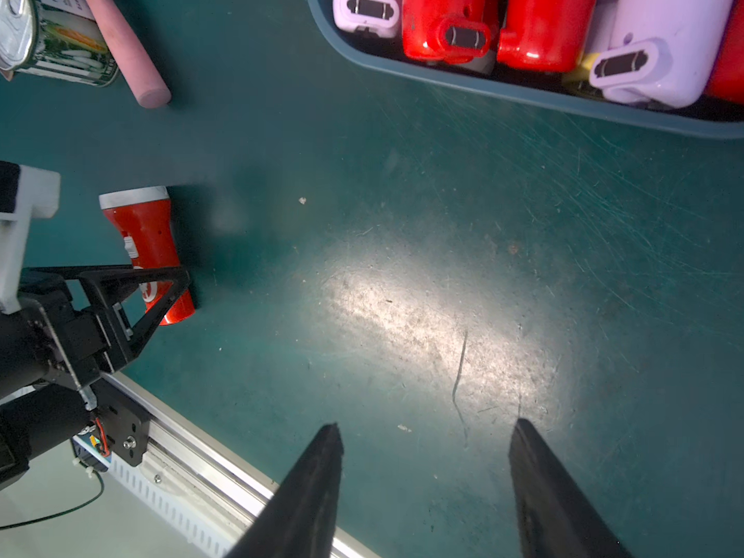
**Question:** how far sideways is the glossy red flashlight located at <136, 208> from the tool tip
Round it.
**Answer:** left 9 in

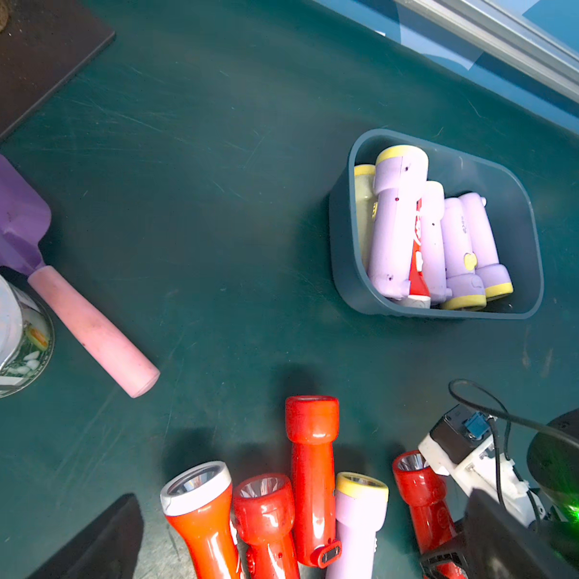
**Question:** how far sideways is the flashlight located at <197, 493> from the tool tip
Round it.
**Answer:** left 3 in

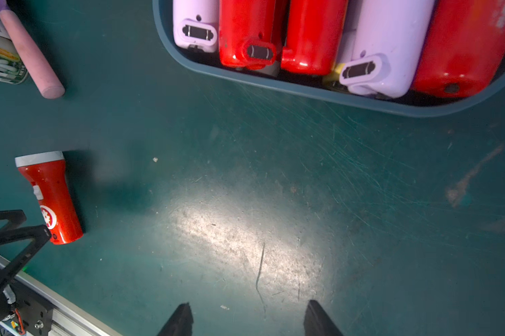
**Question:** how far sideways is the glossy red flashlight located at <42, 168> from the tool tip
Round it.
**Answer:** left 10 in

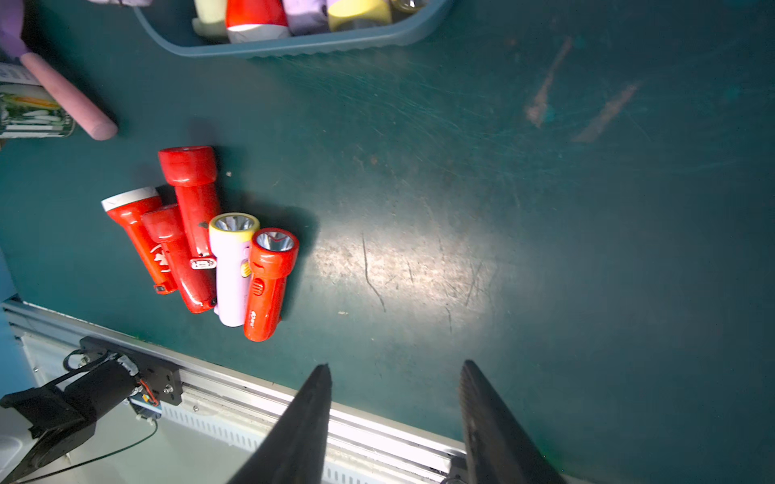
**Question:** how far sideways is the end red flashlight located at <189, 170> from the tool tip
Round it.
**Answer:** left 8 in

